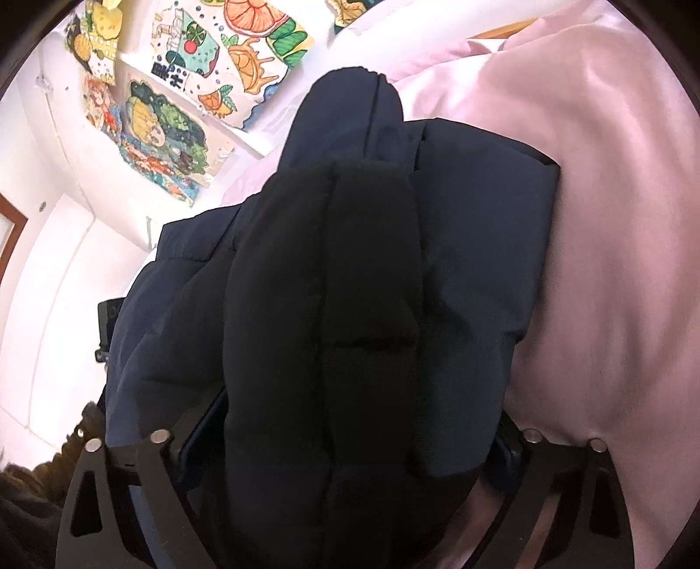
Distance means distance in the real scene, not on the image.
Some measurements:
- the point at <265, 125> to the point at <234, 101> straight line: 77mm.
- range to the point at <489, 90>: 104mm.
- depth of the point at <265, 125>: 389mm.
- depth to the point at <213, 156>: 504mm.
- distance between the point at <201, 136> and the point at <221, 144>: 55mm.
- depth to the point at <172, 194>: 738mm.
- lens-to-point at <221, 144> distance: 460mm.
- the point at <234, 101> depth from viewpoint: 331mm.
